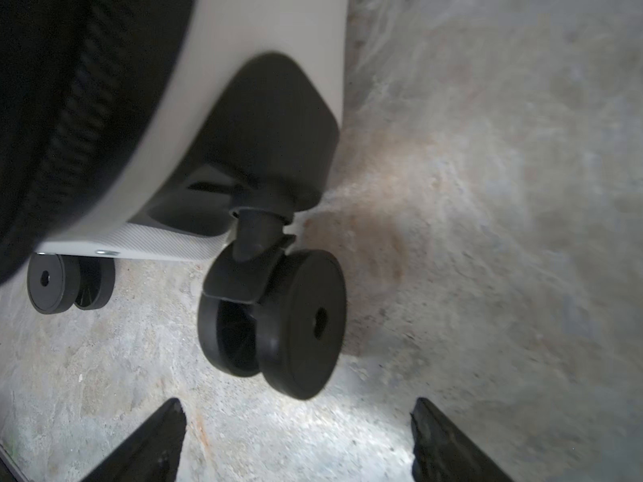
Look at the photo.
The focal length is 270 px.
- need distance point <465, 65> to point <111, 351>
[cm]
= 31.8
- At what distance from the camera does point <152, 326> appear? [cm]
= 20.1
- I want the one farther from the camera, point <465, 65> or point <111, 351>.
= point <111, 351>
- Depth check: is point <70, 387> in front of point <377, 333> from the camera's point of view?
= No
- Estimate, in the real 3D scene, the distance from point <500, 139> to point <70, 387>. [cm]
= 40.4
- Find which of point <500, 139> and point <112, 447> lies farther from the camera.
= point <112, 447>
